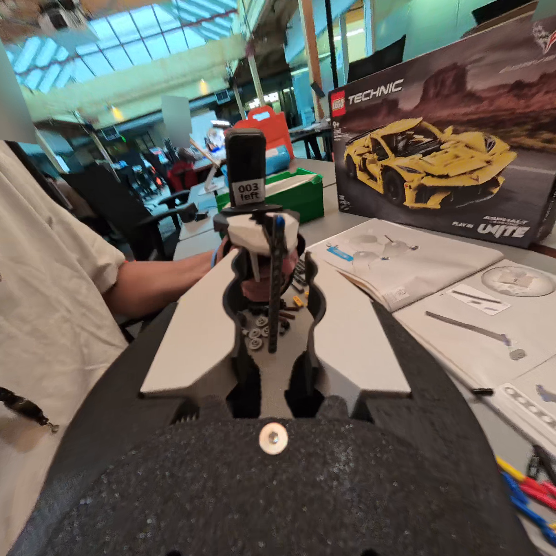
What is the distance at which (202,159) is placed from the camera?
2.905 metres

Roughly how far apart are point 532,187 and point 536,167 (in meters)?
0.025

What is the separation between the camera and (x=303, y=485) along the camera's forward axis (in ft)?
0.141

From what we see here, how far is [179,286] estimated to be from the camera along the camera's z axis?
1.257 feet

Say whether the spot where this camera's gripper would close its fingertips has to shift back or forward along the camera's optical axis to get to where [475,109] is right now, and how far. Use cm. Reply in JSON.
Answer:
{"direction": "forward", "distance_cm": 15.8}

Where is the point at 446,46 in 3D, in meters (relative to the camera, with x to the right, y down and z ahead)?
(0.222, -0.305, 0.308)

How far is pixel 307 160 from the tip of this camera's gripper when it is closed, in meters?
1.345

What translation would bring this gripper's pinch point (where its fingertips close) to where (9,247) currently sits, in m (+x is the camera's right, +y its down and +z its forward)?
(-0.315, -0.021, 0.122)

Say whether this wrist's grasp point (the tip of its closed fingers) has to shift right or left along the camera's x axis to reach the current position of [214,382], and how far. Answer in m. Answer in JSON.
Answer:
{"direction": "left", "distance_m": 0.017}

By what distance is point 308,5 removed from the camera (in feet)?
12.854

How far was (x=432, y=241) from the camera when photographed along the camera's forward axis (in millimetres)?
399

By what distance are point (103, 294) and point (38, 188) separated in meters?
0.179

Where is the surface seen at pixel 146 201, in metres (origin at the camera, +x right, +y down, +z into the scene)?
(-2.652, -1.549, 4.700)

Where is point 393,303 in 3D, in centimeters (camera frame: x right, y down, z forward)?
(14.9, 3.3, 29.9)

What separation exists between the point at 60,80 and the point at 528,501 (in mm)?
7836

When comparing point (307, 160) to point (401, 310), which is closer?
point (401, 310)

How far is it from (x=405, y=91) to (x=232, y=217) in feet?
1.201

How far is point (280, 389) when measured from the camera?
262 mm

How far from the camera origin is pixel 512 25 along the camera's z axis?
25.5cm

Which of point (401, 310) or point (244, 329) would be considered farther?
point (244, 329)

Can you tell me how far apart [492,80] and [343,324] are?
1.332ft

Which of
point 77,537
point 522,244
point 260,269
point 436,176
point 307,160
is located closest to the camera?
point 77,537

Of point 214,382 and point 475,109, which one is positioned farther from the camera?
point 475,109

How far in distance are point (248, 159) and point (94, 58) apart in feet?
24.160

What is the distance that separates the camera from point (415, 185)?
0.423m

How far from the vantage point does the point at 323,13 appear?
4.831 m

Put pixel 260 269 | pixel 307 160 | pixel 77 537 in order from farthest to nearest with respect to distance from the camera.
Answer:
pixel 307 160
pixel 260 269
pixel 77 537
